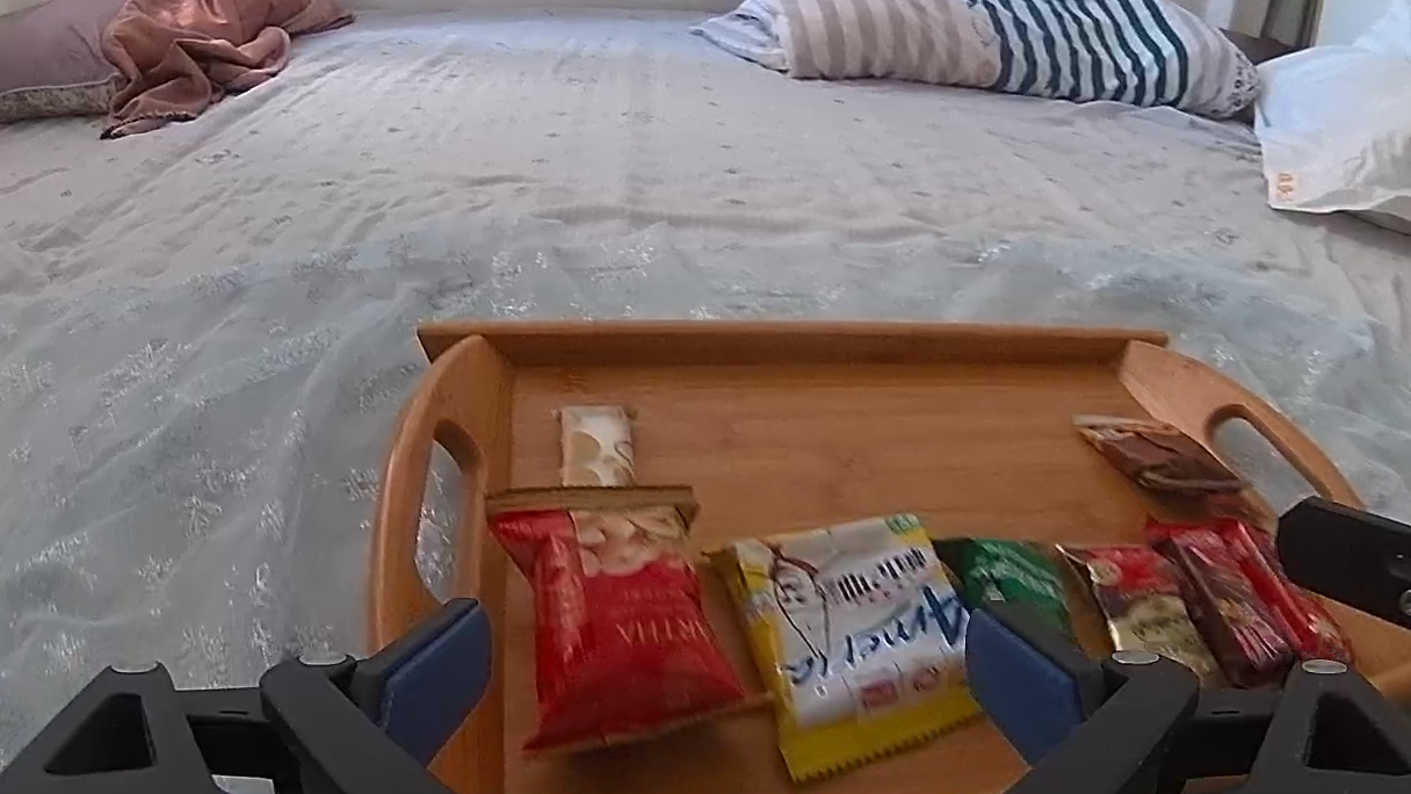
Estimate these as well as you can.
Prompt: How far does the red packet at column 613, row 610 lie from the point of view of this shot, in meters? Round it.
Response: Around 0.21 m.

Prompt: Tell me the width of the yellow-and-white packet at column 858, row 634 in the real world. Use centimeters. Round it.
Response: roughly 6 cm

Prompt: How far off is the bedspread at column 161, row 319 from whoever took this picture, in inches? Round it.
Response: Its depth is about 15 in.

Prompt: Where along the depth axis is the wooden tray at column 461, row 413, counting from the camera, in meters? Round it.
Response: Its depth is about 0.30 m.

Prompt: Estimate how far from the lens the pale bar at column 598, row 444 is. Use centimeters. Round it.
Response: Looks like 30 cm.

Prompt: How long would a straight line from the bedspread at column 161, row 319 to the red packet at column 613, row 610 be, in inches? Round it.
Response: Roughly 13 in in a straight line.

